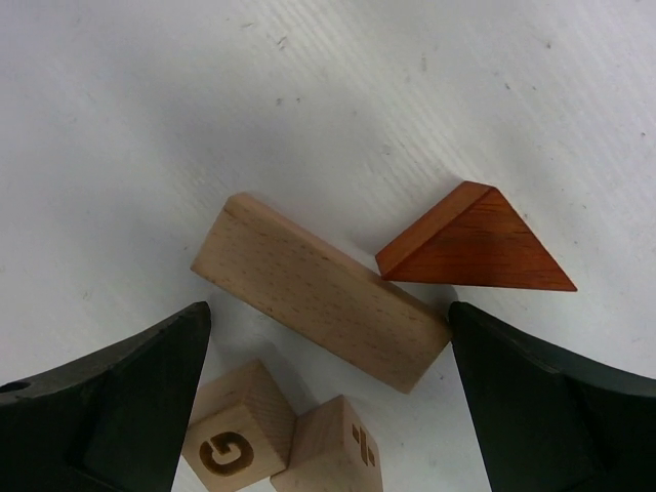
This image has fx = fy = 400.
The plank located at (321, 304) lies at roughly 133 millimetres from the camera.
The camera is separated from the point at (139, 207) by 142 millimetres.
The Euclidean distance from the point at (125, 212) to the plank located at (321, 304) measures 78 millimetres.
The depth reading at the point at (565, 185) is 137 millimetres.
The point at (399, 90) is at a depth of 131 millimetres.
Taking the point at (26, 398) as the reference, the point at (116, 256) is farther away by 81 millimetres.
